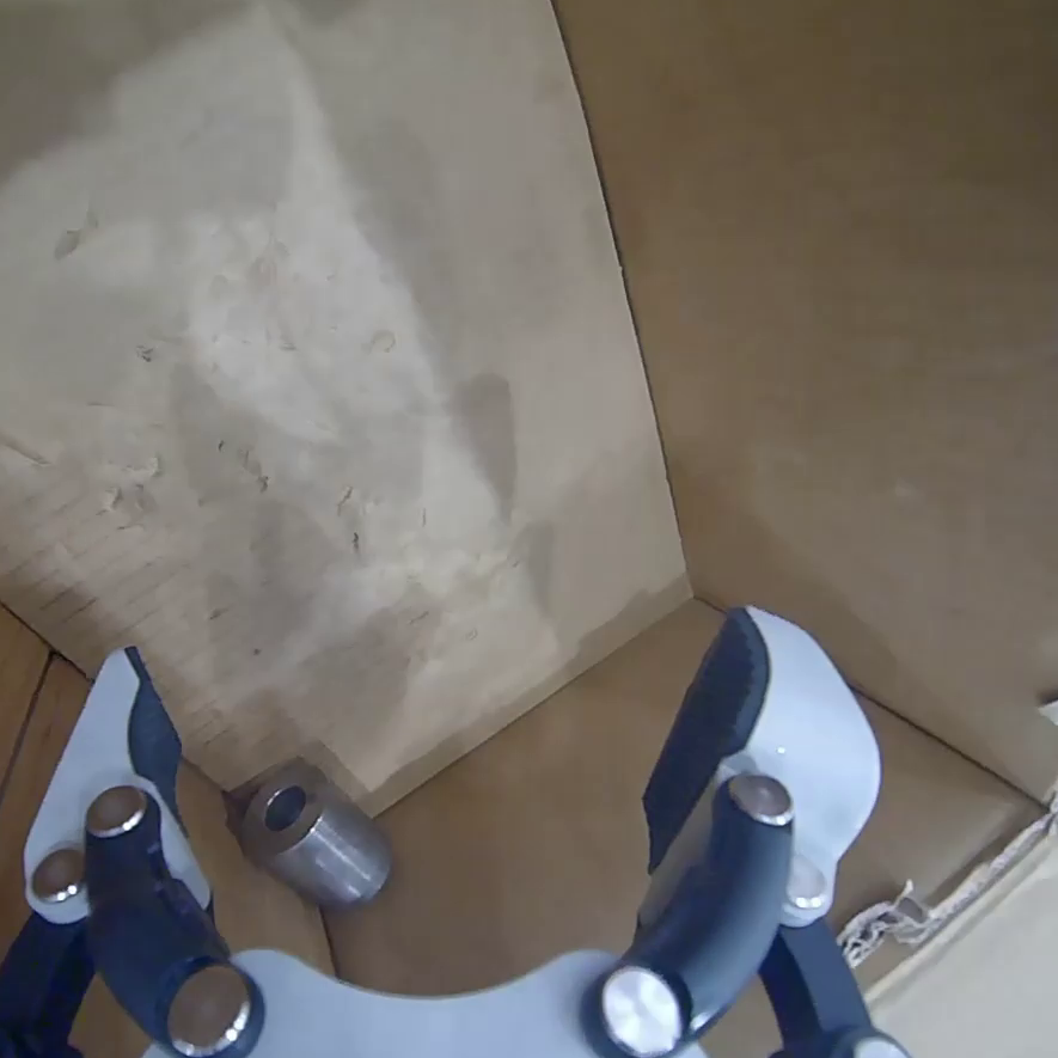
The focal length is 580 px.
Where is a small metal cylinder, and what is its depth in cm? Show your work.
Location: (313, 846)
Edge pixels: (251, 789), (382, 888)
Apparent span = √((382 - 251)² + (888 - 789)²) = 164 px
Real span ≈ 6.6 cm
Depth = focal length × real span / apparent span = 580 × 6.6 / 164 = 23.3 cm
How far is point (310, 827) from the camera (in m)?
0.216
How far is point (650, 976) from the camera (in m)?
0.061
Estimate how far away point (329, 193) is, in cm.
15.5
